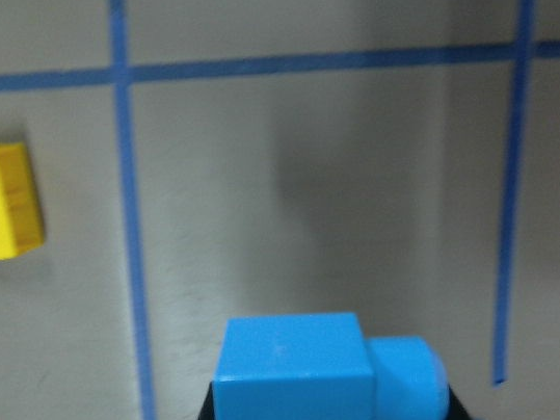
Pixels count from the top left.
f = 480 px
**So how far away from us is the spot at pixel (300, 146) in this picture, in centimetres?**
29.1 centimetres

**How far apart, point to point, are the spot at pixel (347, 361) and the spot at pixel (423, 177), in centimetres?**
19.9 centimetres

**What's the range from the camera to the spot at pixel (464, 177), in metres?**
0.293 metres

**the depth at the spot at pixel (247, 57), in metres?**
0.282 metres

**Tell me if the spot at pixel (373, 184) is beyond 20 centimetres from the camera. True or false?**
True

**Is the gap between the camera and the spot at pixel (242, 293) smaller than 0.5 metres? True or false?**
True

